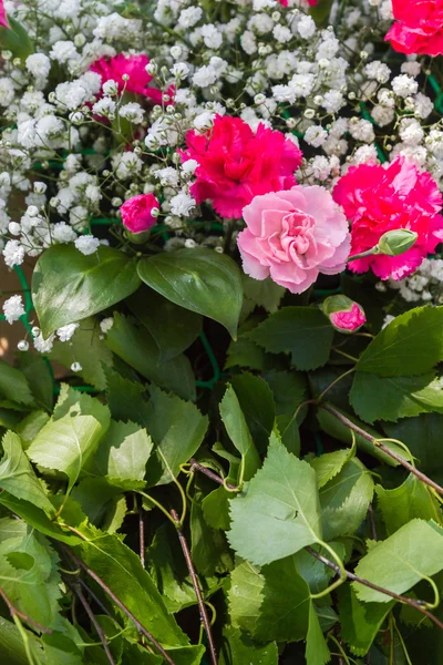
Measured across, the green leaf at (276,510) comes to 4.6 cm.
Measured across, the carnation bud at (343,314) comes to 1.5 cm.
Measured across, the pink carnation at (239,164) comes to 5.2 cm.
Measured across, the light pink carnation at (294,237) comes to 4.9 cm.
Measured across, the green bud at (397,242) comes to 1.0 cm.
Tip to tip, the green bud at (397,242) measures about 1.8 cm.
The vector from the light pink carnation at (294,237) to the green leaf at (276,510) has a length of 12.1 cm.
